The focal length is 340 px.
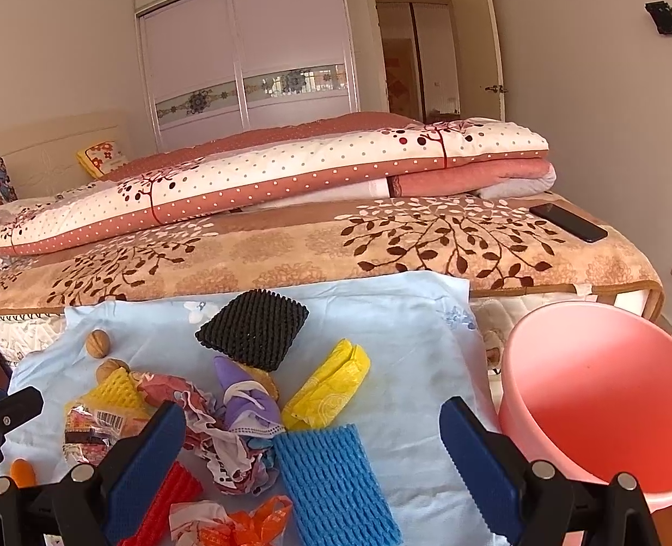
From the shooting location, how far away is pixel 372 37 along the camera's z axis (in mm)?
2525

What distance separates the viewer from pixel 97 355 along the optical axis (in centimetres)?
30.8

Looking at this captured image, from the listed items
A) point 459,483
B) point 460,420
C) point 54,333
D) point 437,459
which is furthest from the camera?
point 54,333

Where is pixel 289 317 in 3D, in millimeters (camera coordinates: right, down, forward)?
(-46, 44, 329)

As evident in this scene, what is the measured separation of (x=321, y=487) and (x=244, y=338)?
0.533 feet

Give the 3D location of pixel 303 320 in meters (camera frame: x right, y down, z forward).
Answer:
(-0.034, 0.049, 0.340)

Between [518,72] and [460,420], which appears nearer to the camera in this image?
[460,420]

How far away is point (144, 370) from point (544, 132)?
7.683 feet

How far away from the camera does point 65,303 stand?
1.558 feet

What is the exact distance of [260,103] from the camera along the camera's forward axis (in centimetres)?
239.1

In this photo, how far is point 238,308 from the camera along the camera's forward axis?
325mm

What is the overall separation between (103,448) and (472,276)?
449mm

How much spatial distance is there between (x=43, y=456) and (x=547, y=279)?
0.631 m

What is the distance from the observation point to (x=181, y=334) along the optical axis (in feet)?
1.142

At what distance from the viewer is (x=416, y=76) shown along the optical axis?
300.5 cm

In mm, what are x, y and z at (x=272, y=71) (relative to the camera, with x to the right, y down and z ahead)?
(-463, -1597, 2267)

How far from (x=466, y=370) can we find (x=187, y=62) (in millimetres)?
3021

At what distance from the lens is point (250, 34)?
2.121 meters

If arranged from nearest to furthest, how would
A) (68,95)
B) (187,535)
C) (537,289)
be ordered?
(187,535) → (537,289) → (68,95)

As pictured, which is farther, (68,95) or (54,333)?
(68,95)

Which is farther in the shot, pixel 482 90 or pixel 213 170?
pixel 482 90

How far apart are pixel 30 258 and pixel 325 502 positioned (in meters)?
1.123

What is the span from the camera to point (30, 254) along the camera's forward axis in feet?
2.369
